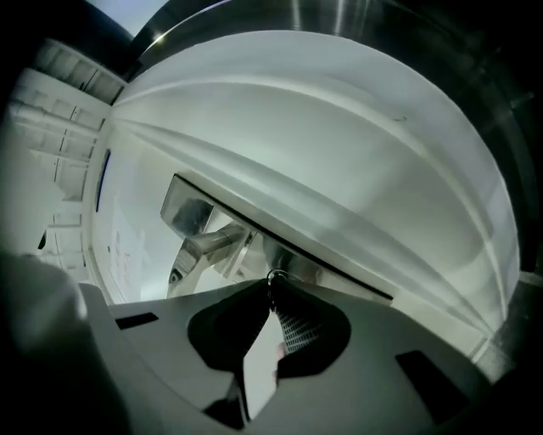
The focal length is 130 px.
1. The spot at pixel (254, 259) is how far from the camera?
About 0.13 m
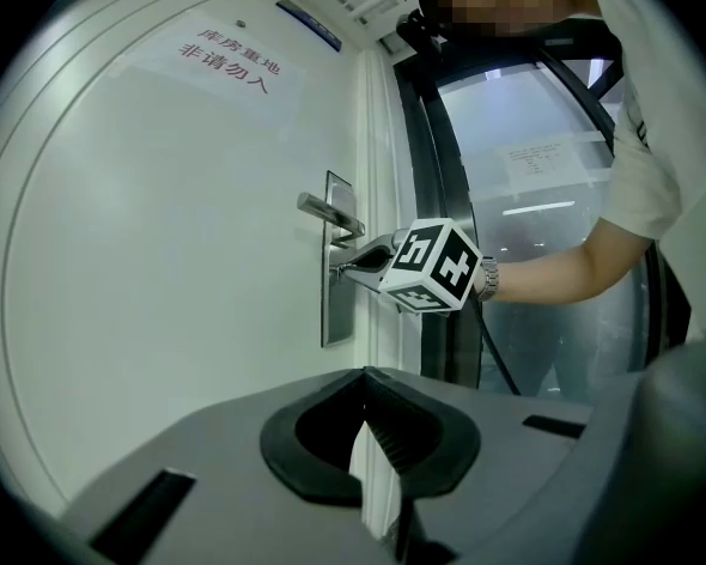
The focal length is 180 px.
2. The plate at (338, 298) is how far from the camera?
About 0.32 m
